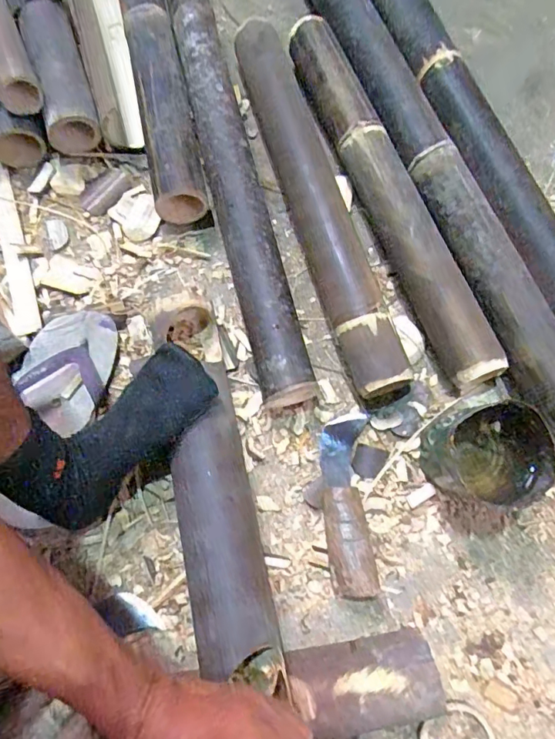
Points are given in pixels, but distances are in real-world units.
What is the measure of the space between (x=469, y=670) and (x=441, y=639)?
38mm

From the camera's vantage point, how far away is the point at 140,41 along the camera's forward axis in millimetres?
645

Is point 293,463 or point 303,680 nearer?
point 303,680

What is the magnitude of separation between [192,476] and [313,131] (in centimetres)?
47.0

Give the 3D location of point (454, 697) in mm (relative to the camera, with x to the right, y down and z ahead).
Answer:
(182, 338, 508)

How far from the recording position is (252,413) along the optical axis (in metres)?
0.585

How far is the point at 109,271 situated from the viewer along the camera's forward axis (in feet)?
2.107

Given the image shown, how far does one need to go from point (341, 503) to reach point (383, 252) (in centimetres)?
32.4

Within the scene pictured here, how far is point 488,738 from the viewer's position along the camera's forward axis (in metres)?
0.494

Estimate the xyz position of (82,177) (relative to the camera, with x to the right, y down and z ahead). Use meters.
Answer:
(-0.268, -0.264, 0.678)

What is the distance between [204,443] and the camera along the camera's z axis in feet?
1.621

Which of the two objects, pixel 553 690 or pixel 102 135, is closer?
pixel 553 690

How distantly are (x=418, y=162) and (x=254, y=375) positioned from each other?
33.3cm

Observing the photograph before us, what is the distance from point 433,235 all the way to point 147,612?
541 millimetres

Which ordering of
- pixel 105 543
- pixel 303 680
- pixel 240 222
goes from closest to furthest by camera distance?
pixel 303 680 → pixel 105 543 → pixel 240 222

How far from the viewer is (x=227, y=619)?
452mm

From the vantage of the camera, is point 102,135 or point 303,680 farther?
point 102,135

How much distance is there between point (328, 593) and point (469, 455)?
216mm

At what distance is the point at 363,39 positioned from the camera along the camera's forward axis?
78.3cm

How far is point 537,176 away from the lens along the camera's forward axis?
656 mm

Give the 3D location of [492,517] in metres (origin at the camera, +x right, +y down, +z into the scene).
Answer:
(0.241, 0.167, 0.555)

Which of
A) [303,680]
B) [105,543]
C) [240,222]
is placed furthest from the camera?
[240,222]

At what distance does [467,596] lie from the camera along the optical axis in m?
0.535
